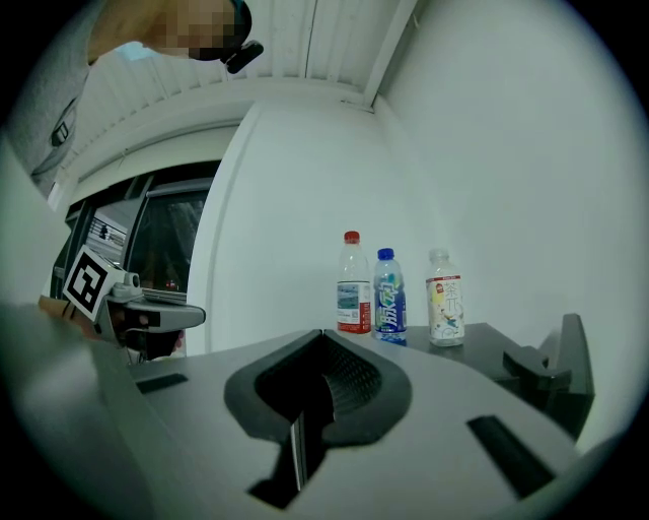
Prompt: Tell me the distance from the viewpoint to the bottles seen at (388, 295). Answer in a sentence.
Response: Relative to the camera, the bottles seen at (388, 295) sit at a depth of 30.7cm.

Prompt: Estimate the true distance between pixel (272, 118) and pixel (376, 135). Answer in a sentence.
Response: The 3D distance between pixel (272, 118) and pixel (376, 135) comes to 75.1cm.

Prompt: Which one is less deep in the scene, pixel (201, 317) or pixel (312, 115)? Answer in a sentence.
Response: Of pixel (201, 317) and pixel (312, 115), nearest the camera position is pixel (201, 317).

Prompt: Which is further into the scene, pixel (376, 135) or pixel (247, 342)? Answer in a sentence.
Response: Between pixel (376, 135) and pixel (247, 342), the more distant from the lens is pixel (376, 135).

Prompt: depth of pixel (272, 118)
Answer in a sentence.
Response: The photo places pixel (272, 118) at a depth of 81.8cm.

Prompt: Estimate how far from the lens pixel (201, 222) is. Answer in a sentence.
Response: Seen from the camera, pixel (201, 222) lies at a depth of 54.8cm.

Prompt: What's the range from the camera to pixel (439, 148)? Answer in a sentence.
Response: The photo places pixel (439, 148) at a depth of 53.8cm.

